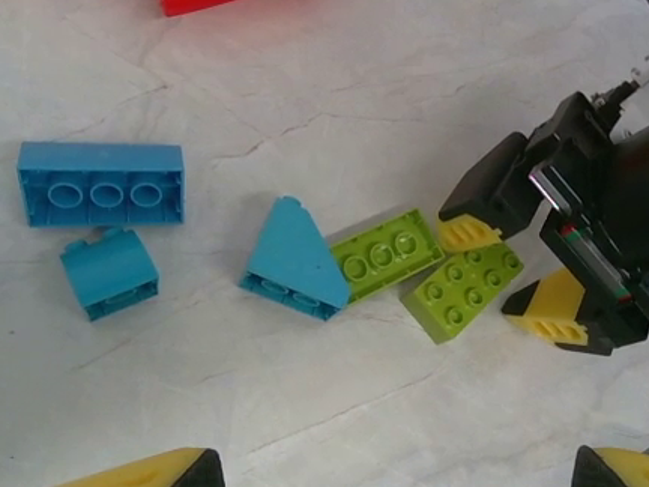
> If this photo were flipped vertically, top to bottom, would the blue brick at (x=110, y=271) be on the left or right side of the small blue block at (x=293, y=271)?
left
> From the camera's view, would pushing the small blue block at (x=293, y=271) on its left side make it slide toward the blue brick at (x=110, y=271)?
no
